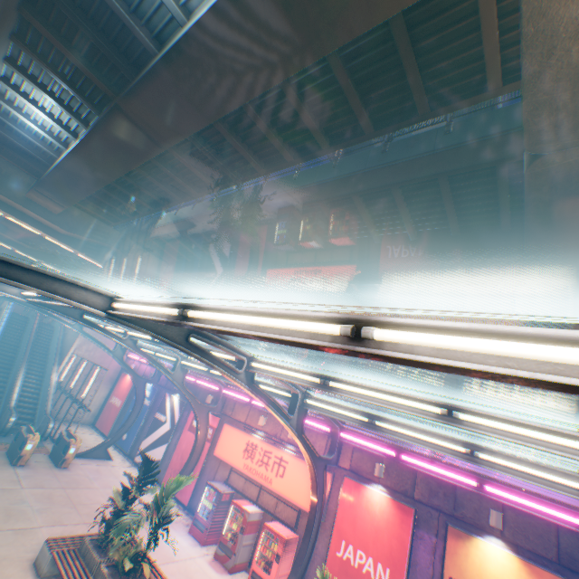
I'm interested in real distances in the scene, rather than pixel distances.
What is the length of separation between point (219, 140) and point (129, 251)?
17668 mm

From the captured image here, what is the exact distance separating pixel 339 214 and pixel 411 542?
43.1ft

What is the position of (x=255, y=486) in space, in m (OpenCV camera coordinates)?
(-1.55, 8.98, 13.21)

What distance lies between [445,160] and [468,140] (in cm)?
96

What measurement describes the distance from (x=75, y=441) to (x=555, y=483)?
19.3 metres

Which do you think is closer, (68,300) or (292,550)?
(68,300)

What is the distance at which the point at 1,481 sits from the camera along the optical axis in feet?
38.5

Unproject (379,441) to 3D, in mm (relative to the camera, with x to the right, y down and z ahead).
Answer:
(3430, 5774, 11031)

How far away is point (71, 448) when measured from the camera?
14766mm

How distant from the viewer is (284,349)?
42906mm

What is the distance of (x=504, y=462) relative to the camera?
600 centimetres

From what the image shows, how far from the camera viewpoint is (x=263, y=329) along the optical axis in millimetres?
2723

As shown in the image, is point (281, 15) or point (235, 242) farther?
point (235, 242)

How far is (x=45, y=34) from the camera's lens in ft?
33.1

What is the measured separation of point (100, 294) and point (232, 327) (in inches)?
130

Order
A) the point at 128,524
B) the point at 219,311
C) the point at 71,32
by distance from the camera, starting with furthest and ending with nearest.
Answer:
1. the point at 71,32
2. the point at 128,524
3. the point at 219,311

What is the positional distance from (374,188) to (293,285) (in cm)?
1257

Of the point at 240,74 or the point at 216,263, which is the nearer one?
the point at 240,74

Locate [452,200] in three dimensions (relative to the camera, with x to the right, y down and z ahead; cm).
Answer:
(650, -355, 1153)

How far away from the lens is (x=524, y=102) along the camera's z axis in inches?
240

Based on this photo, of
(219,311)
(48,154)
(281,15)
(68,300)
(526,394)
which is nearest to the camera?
(219,311)

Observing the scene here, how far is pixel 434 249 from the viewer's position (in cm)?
1297

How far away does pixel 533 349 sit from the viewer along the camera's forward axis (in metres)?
1.46
